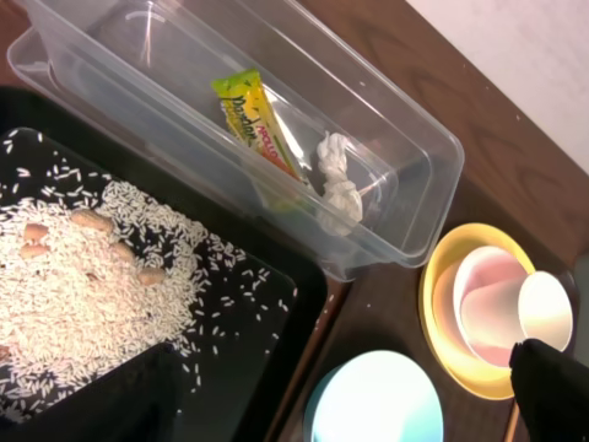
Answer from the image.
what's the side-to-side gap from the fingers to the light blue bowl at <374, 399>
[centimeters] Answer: right: 2.7 cm
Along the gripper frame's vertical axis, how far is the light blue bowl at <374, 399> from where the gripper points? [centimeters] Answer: down: 22.0 cm
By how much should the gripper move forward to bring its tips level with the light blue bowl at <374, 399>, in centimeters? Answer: 17.3 cm
